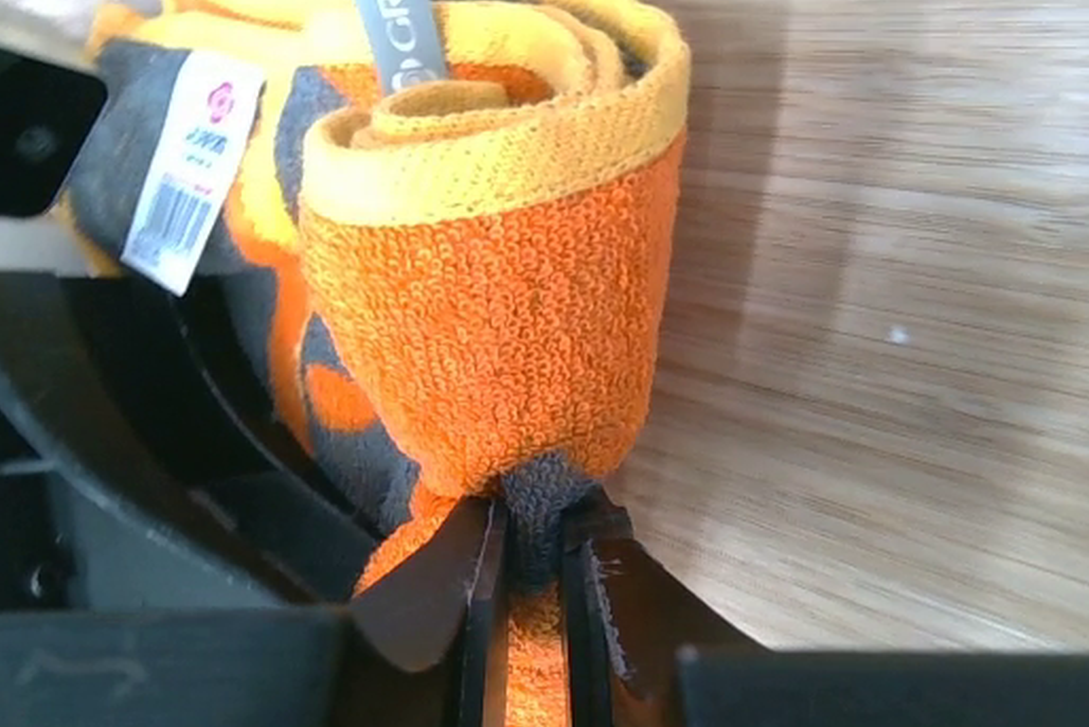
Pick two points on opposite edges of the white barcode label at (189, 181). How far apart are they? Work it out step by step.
Actual size: about 5.1 cm
Opposite edges: (158, 281), (228, 58)
Apparent size = sqrt((228 - 158)^2 + (281 - 58)^2) = 234 px
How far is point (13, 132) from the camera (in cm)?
18.1
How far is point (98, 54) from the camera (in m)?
0.193
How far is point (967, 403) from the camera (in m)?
0.117
